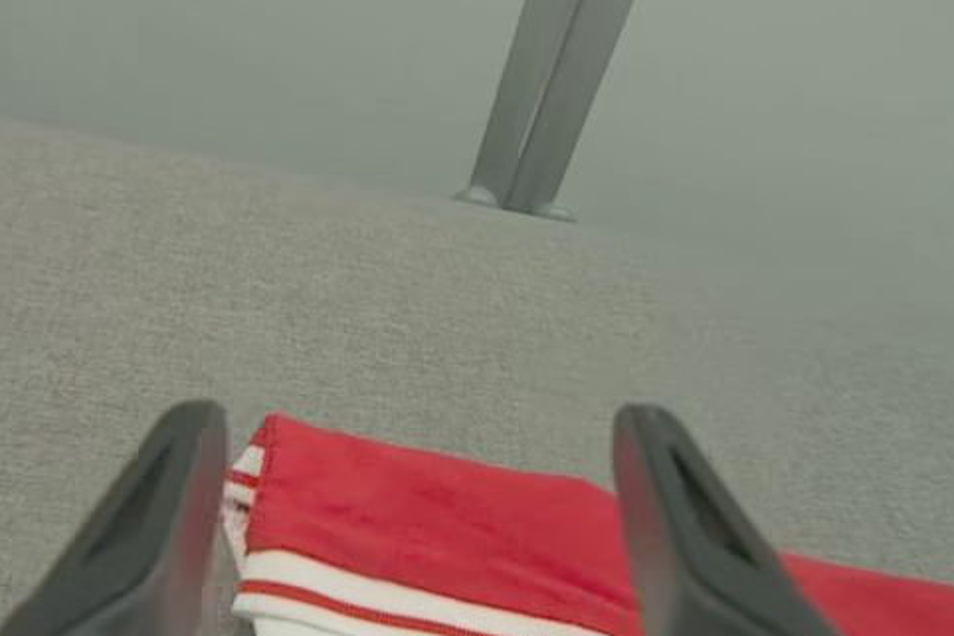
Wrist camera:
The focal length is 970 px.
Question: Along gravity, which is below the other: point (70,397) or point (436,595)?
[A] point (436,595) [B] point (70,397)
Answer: B

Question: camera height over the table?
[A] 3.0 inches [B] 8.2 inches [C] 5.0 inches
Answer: B

